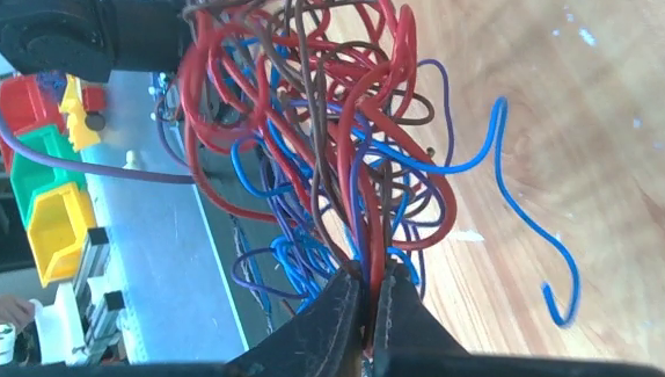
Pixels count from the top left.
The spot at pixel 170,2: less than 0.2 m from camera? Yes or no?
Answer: No.
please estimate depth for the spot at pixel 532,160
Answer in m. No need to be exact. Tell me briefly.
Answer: About 0.20 m.
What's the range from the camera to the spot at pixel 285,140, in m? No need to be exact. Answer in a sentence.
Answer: Its depth is about 0.16 m.
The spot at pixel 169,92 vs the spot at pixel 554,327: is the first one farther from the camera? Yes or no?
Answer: Yes.
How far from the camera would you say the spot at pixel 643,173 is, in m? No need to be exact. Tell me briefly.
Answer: Looks like 0.17 m.
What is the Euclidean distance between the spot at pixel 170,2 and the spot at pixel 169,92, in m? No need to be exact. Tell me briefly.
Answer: Just about 0.09 m.
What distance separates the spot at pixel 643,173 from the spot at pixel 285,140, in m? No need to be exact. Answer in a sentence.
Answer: They're about 0.13 m apart.
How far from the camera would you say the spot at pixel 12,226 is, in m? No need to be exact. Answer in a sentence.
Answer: It's roughly 4.28 m from the lens.
